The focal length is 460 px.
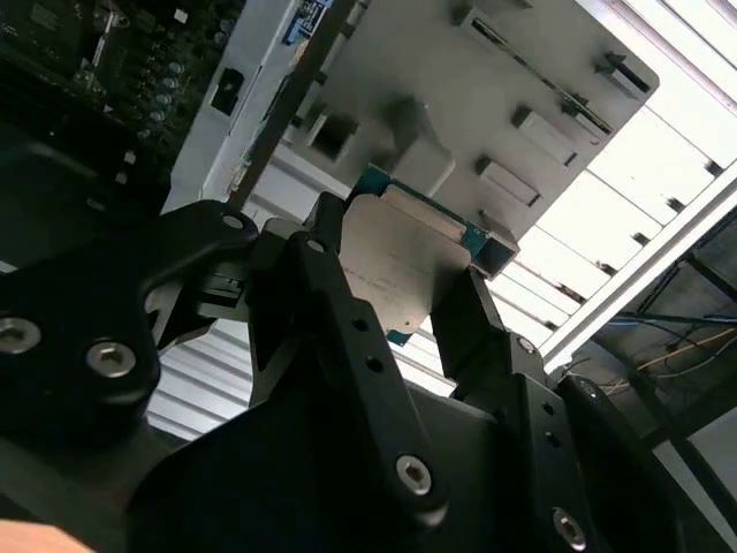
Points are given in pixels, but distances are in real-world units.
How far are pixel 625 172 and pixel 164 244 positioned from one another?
0.408m

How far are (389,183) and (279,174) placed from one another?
27.9cm

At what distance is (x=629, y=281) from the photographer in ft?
1.449

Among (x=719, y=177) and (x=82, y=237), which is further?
(x=719, y=177)

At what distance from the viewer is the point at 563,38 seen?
332 mm

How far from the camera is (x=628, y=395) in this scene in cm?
160.5

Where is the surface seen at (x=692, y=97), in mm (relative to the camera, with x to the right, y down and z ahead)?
(259, -140, 358)

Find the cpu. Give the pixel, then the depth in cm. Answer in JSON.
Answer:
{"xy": [403, 259], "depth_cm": 14.3}

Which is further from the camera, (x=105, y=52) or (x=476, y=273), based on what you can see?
(x=105, y=52)

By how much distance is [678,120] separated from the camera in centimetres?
36.7

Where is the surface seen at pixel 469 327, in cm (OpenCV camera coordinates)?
(3.0, 1.6, 13.2)

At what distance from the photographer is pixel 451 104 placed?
0.357 m

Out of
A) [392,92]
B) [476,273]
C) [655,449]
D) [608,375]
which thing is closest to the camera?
[476,273]

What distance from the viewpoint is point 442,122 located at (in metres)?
0.364

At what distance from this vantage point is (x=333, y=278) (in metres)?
0.097

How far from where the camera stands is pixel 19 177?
12.82 inches

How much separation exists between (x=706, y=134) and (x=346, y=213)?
0.384 meters

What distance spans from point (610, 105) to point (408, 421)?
0.373m
